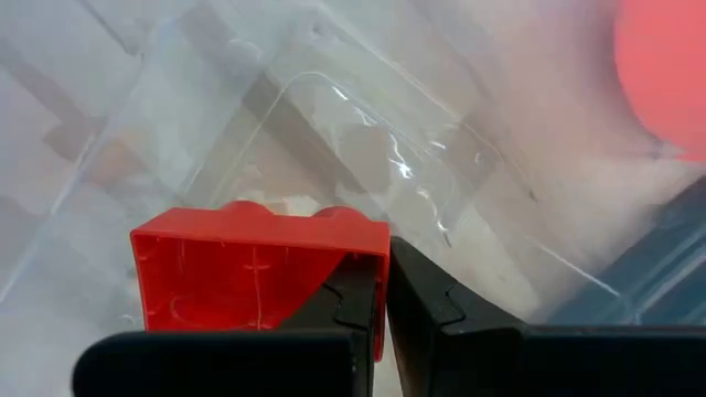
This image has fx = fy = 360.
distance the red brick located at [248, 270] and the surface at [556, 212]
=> 20.8 cm
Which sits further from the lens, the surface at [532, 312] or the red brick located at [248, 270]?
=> the surface at [532, 312]
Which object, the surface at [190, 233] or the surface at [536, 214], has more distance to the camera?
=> the surface at [536, 214]
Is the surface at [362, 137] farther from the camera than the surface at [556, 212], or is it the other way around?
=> the surface at [556, 212]
